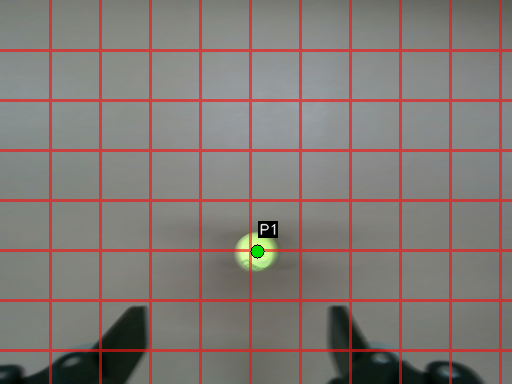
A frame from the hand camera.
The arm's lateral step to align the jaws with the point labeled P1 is 0.8 cm to the right.
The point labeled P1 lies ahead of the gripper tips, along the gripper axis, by 33.4 cm.
